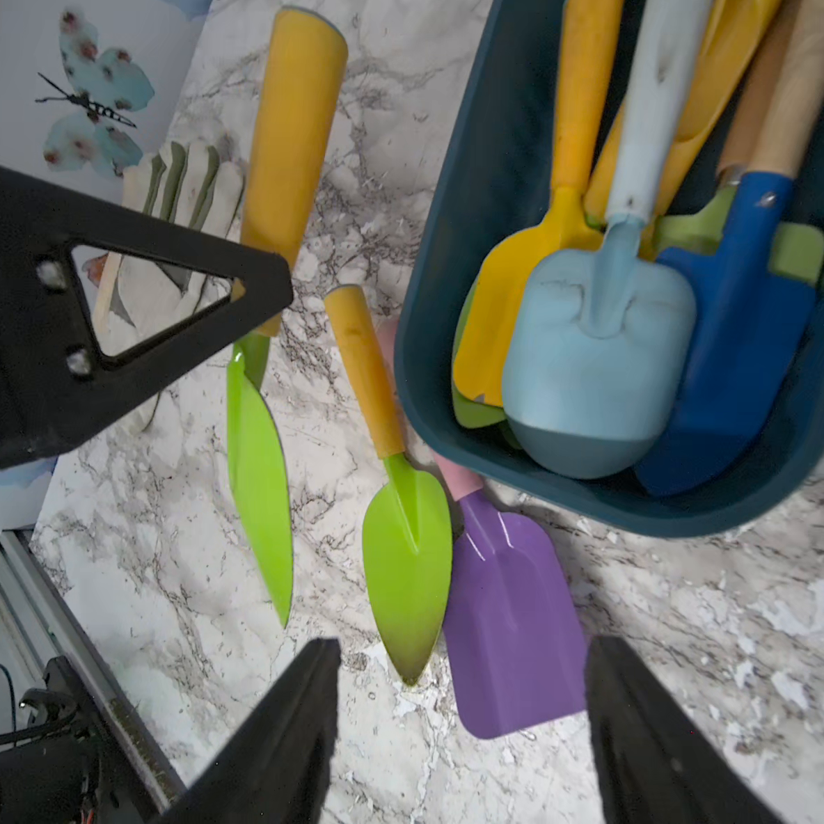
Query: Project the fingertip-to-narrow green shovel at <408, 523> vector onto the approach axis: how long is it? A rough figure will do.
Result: The narrow green shovel at <408, 523>: 15 centimetres.
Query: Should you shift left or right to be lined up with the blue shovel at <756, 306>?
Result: Going by the photo, right.
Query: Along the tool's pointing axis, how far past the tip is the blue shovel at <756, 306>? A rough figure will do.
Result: The blue shovel at <756, 306> is 12 centimetres ahead.
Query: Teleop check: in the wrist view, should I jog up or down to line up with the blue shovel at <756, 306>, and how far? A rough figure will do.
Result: Should be 4 centimetres up.
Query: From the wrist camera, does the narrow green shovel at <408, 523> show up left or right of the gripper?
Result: Left, that's it.
